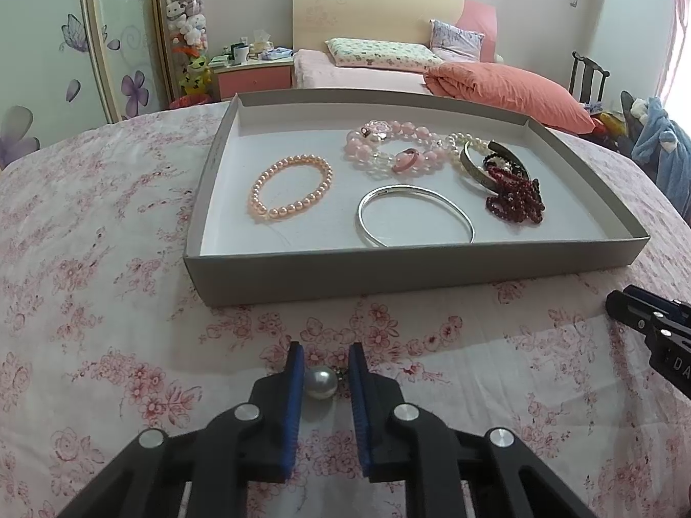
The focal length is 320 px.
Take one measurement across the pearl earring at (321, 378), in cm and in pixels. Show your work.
Physical size ~ 1.4 cm
Endpoints: (321, 365), (321, 400)
Size in the image = 400 - 365 = 35 px
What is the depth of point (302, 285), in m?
0.133
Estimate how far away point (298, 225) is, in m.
0.177
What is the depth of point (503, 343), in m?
0.134
